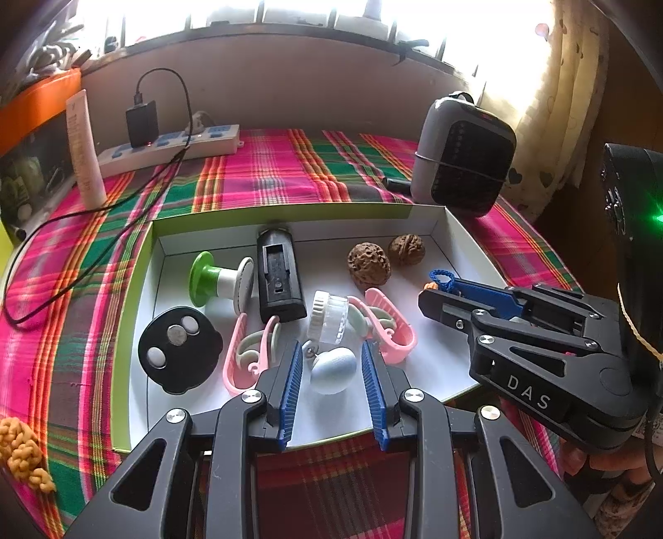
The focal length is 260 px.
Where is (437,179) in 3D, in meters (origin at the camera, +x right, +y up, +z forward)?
(0.108, 0.104, 0.230)

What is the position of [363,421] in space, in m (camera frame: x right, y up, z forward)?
(0.016, -0.072, 0.117)

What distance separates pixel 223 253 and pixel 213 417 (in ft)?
0.43

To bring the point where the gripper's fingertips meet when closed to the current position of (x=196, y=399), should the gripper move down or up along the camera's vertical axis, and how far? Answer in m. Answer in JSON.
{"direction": "down", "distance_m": 0.025}

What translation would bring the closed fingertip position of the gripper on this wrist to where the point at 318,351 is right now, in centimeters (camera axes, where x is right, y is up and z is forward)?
(-0.7, -0.4, 0.8)

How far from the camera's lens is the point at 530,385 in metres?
0.07

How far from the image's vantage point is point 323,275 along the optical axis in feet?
0.58

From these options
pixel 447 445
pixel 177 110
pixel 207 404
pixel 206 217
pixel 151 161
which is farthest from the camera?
pixel 177 110

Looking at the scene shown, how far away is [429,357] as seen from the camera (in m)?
0.15

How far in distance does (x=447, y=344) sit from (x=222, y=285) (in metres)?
0.14

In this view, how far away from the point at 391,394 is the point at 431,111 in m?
0.25

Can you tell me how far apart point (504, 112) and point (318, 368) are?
2.448ft

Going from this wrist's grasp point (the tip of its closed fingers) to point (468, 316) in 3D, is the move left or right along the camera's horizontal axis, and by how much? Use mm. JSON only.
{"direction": "right", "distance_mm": 72}

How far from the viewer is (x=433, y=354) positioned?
14.9cm

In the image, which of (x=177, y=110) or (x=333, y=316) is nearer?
(x=333, y=316)

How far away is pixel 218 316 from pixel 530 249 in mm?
368

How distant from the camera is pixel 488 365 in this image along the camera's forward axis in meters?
0.09

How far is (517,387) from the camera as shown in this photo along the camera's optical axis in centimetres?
7.0

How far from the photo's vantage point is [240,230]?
17.1cm

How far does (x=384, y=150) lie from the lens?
0.39 m

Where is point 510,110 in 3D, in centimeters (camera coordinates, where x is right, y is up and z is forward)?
(47.4, 45.4, 43.5)

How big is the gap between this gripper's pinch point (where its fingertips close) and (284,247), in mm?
69

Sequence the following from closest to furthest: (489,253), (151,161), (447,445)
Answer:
1. (447,445)
2. (489,253)
3. (151,161)

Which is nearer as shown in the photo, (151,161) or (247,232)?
(247,232)

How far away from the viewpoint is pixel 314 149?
341 mm

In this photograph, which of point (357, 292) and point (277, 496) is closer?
point (277, 496)

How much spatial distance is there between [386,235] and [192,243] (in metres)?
0.16
